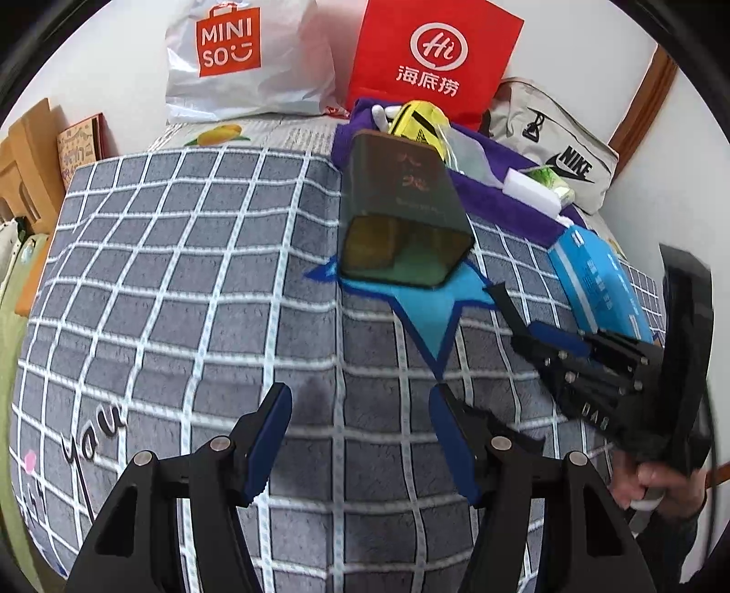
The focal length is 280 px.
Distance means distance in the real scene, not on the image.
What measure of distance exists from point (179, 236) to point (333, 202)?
5.19 inches

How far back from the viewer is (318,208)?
21.5cm

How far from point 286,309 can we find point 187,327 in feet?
0.211

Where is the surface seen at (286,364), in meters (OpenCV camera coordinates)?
(-0.040, 0.026, 0.148)

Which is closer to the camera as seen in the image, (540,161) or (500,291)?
(500,291)

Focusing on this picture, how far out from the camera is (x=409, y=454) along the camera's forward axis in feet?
0.460

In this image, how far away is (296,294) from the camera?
0.172m

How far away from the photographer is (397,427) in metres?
0.146

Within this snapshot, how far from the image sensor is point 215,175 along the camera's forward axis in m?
0.207

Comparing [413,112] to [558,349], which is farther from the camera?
[413,112]

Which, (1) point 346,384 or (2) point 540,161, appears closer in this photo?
(1) point 346,384

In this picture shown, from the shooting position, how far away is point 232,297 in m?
0.164

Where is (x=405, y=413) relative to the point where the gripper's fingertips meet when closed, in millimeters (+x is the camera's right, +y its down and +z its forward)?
(26, 20, 20)

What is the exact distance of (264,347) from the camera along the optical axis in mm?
151

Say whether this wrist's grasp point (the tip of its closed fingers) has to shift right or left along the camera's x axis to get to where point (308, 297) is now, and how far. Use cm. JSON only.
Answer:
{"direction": "left", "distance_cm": 3.2}

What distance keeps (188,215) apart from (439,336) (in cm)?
21.7

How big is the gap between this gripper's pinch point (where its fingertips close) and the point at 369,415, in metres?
0.025

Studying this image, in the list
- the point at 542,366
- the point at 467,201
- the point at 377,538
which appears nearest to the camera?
the point at 377,538

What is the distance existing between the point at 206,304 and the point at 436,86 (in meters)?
0.431

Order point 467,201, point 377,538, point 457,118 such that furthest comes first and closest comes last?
1. point 457,118
2. point 467,201
3. point 377,538

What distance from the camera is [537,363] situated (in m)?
0.187

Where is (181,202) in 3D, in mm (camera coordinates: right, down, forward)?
(-155, -100, 193)

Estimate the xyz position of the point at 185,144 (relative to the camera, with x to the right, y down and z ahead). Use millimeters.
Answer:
(-213, -211, 246)

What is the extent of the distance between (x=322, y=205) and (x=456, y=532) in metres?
0.251

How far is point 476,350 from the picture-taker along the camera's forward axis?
0.600ft

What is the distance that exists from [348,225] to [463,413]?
0.373ft

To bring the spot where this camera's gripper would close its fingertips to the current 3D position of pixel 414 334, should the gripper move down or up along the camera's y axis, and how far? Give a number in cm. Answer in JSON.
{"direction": "up", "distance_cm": 2.3}
